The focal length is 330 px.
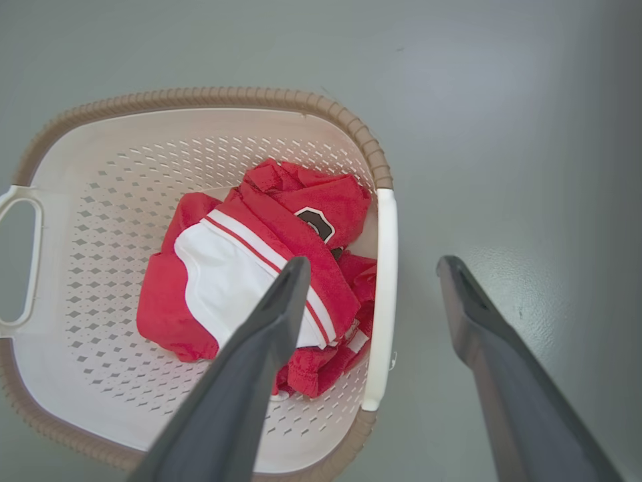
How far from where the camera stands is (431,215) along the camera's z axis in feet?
0.986

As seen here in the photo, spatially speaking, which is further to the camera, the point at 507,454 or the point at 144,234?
the point at 144,234

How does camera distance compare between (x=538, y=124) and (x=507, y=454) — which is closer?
(x=507, y=454)

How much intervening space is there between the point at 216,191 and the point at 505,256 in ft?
0.956

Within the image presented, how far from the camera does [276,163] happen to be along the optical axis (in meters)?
0.288

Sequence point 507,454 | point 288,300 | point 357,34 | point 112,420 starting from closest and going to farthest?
1. point 507,454
2. point 288,300
3. point 112,420
4. point 357,34

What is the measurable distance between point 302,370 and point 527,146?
278mm

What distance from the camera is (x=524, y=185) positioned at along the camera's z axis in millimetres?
277

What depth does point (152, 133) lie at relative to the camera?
0.275 m

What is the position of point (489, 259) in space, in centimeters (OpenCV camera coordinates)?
(15.2, 1.7, 28.0)

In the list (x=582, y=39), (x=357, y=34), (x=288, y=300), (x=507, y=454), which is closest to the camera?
(x=507, y=454)

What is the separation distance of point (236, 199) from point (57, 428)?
19.6 centimetres

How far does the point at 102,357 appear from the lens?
0.304 metres

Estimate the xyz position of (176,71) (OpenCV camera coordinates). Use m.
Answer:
(-0.178, -0.210, 0.422)

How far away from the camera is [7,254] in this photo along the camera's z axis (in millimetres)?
483

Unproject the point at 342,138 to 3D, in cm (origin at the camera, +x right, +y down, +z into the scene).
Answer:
(1.4, -6.7, 21.3)

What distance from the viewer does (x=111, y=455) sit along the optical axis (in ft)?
0.665

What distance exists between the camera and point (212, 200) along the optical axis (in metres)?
0.318

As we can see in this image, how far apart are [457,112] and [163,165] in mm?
283

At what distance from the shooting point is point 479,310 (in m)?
0.079

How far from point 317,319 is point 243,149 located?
15.2 cm

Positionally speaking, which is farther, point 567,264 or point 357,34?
point 357,34
